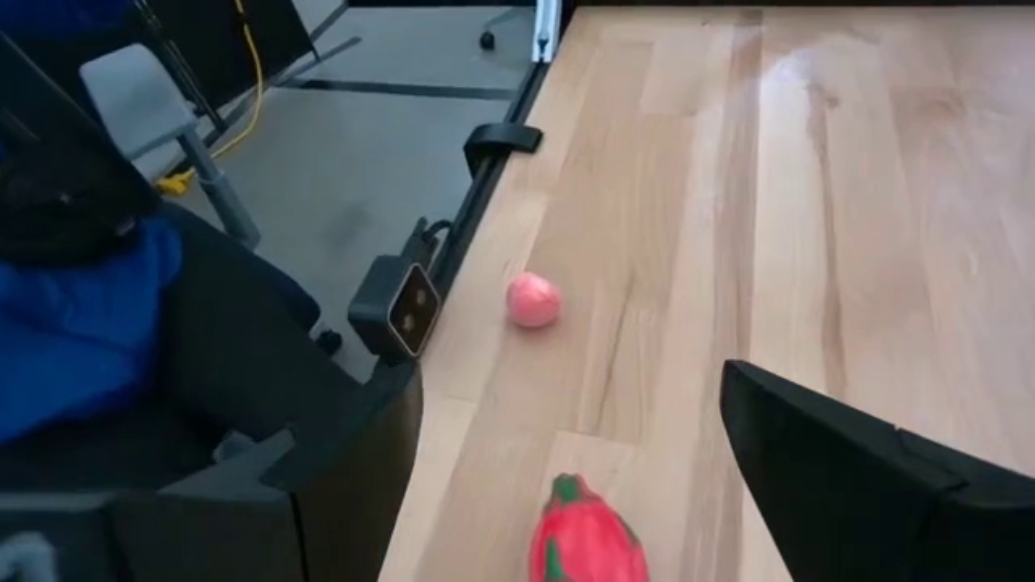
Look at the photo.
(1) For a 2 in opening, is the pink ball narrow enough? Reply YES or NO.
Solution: YES
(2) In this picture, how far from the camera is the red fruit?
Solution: 8 in
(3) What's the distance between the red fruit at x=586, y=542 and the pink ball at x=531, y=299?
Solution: 5 in
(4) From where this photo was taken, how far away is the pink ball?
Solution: 12 in
